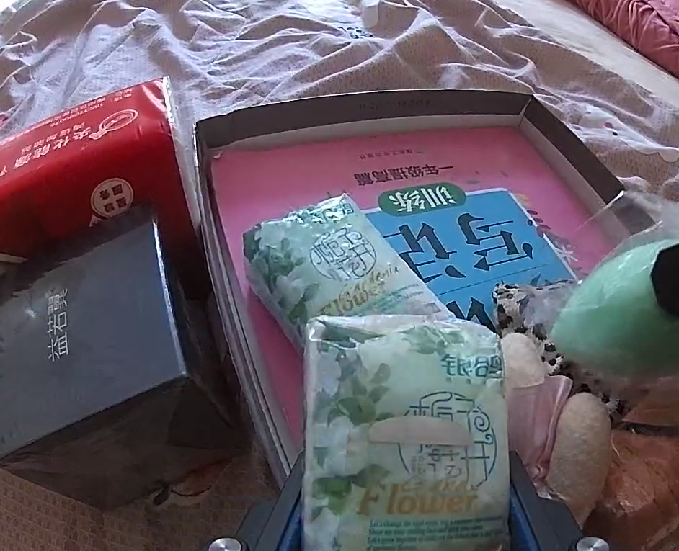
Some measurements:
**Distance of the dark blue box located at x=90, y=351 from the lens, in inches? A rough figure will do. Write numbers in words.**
four inches

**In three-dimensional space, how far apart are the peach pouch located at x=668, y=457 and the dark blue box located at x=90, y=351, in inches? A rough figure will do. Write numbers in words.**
seven inches

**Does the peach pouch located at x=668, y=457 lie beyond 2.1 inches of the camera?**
yes

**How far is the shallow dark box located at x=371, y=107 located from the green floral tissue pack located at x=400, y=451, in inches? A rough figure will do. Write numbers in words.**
nine inches

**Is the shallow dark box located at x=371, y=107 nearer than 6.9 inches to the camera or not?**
no

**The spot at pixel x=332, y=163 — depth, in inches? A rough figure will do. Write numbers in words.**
ten inches

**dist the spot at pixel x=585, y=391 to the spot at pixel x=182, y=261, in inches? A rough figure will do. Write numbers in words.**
six inches

